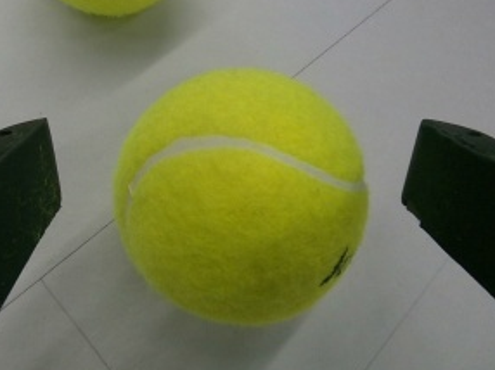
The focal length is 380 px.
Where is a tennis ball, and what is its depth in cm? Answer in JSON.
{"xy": [241, 194], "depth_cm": 7.1}
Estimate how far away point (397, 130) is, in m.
0.157
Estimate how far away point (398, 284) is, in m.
0.133
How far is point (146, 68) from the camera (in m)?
0.151
